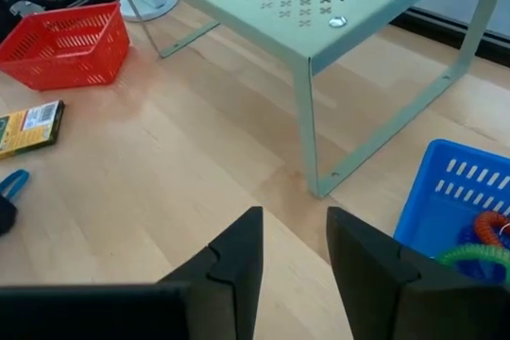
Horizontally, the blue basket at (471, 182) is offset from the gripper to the right.
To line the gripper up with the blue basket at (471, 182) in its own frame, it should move 0.141 m right and 0.035 m down.
